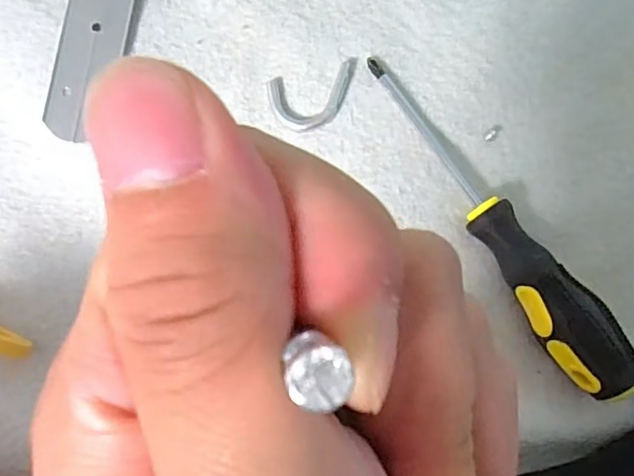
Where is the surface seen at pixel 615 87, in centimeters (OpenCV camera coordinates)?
(15.9, -8.0, 30.1)

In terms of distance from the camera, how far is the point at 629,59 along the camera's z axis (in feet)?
0.988

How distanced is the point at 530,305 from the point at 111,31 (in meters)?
0.259

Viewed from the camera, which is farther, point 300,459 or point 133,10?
point 133,10

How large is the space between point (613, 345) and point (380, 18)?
0.670 ft

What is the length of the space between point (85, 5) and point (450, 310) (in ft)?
0.992

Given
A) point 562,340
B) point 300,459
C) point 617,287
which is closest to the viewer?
point 300,459

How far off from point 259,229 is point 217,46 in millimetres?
272

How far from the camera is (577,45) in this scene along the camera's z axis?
12.10 inches

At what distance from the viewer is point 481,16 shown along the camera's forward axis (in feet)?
1.018

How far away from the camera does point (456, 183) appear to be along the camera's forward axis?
29.4 centimetres

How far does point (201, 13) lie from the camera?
31.3 cm

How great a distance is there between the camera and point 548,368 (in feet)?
0.931

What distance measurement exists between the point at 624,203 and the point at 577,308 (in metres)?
0.070

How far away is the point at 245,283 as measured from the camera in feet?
0.190

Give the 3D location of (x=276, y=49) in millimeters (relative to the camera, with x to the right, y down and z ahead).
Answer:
(-22, -102, 307)

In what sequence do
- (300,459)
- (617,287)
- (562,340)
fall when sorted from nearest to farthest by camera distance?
(300,459) < (562,340) < (617,287)

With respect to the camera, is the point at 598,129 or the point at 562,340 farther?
the point at 598,129

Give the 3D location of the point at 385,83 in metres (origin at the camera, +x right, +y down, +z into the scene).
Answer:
(0.036, -0.082, 0.300)

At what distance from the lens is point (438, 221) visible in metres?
0.293

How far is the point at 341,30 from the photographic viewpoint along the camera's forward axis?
1.014ft

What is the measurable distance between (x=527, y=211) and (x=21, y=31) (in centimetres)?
28.7

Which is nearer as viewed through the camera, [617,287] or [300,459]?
[300,459]
